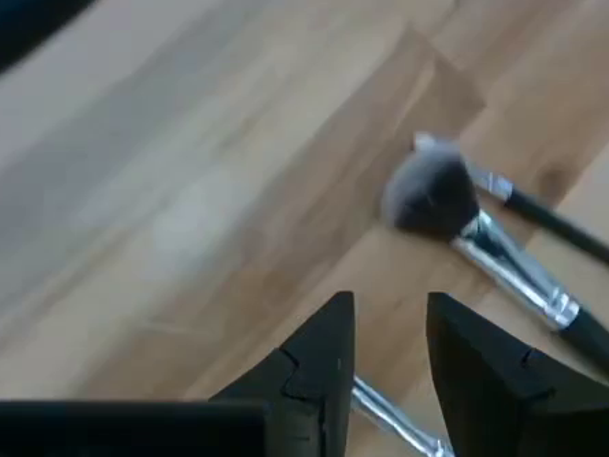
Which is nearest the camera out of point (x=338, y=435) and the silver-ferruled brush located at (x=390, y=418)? point (x=338, y=435)
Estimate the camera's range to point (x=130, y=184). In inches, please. 5.5 in
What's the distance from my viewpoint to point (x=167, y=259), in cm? 13.7 cm
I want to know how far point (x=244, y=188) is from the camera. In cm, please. 14.3 cm
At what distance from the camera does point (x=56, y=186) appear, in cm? 13.8 cm
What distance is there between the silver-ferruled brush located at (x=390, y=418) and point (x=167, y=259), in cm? 8.4 cm
